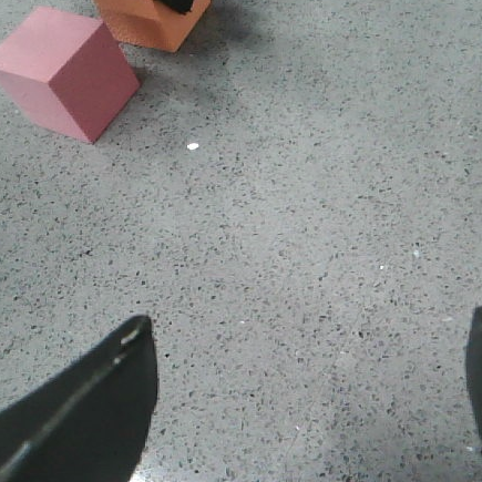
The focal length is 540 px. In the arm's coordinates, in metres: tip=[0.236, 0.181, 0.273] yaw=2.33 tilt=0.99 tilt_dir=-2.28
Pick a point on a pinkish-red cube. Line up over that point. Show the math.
Pinkish-red cube: at (63, 69)
Going straight down, the gripper lands at: (385, 481)
Error right in the image ≈ -0.171 m
Error up in the image ≈ 0.226 m
Image right, in the arm's axes = (cos(yaw), sin(yaw)) = (cos(2.33), sin(2.33)) = (-0.688, 0.725)
Image up, in the arm's axes = (-sin(yaw), cos(yaw)) = (-0.725, -0.688)
Move = error right · image right + error up · image up = -0.171 · (-0.688, 0.725) + 0.226 · (-0.725, -0.688) = (-0.046, -0.279) m
New position = tip + move = (0.236, 0.181) + (-0.046, -0.279) = (0.190, -0.098) m
Distance to move = √((-0.046)² + (-0.279)²) = 0.283 m
Lined up before moving (within 0.02 m)? 0.283 ≥ 0.02, so no
